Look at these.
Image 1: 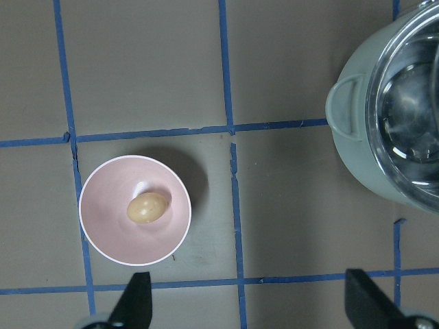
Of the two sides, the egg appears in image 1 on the left.
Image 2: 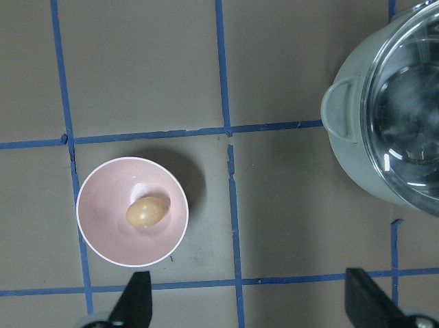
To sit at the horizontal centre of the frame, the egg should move right.
